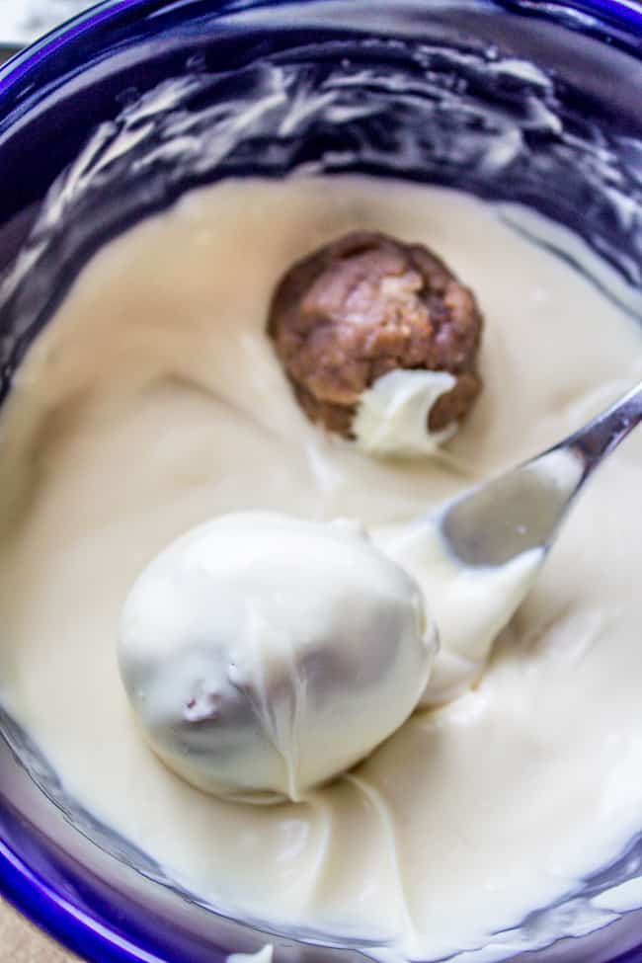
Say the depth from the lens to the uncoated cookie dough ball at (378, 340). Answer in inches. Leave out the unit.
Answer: 8.6
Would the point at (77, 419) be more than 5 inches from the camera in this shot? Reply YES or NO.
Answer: YES.
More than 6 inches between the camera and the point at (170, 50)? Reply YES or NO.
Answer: YES.
